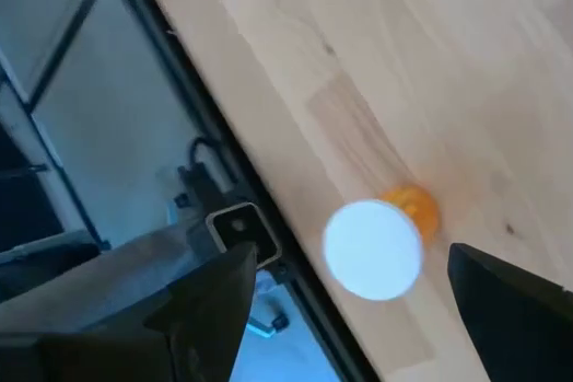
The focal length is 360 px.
[request] From this photo, how wide is the white-capped amber bottle? Give it in m.
[reply] About 0.044 m across.
[request] How far away from the viewer does the white-capped amber bottle sit? Give it in m.
[reply] Around 0.157 m.
